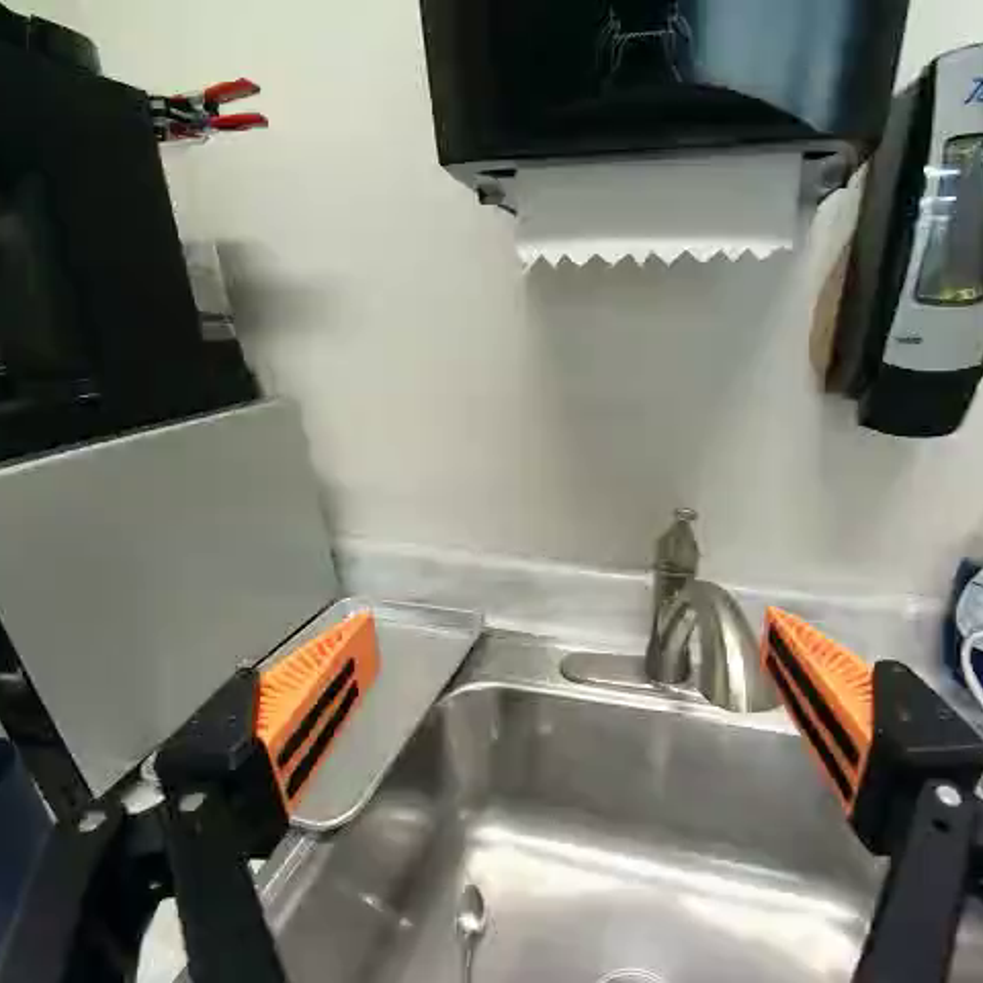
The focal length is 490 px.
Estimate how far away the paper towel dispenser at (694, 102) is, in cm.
30.7
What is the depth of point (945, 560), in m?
0.567
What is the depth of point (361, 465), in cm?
70.5
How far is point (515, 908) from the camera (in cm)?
55.1
